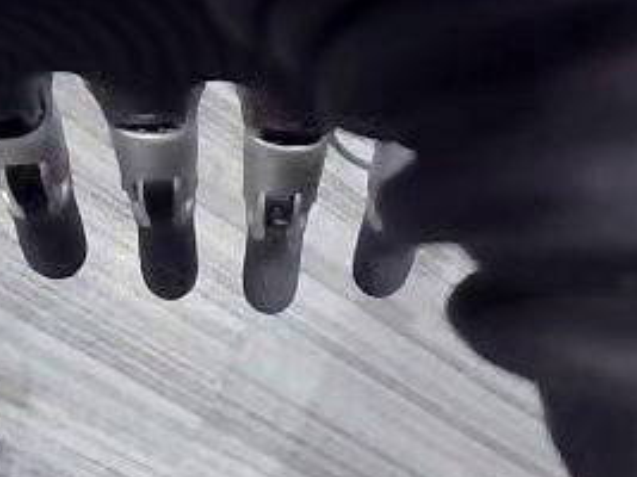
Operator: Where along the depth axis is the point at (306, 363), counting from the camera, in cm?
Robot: Somewhere near 65.8 centimeters.
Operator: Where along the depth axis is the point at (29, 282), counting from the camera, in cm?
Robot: Somewhere near 56.4 centimeters.
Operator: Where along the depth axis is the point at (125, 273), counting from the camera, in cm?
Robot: Somewhere near 60.2 centimeters.
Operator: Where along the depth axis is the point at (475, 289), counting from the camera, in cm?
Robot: Somewhere near 7.3 centimeters.
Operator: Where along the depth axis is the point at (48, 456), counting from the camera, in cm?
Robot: Somewhere near 53.8 centimeters.
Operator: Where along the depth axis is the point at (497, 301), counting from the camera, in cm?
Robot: Somewhere near 6.9 centimeters.
